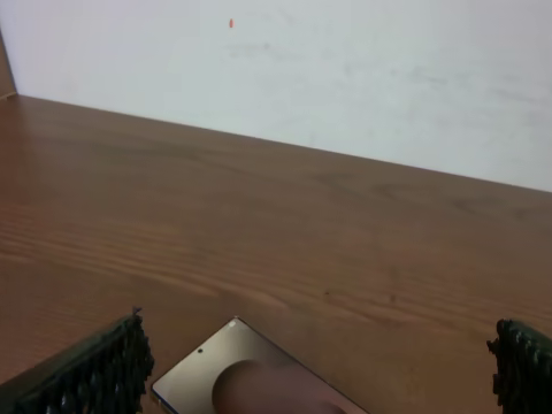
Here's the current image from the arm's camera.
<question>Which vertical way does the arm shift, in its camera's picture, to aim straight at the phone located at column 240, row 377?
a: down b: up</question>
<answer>a: down</answer>
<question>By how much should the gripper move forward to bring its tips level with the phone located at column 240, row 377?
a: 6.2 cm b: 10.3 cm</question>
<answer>b: 10.3 cm</answer>
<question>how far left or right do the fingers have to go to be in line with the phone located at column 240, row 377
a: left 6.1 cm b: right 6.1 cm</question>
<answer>a: left 6.1 cm</answer>
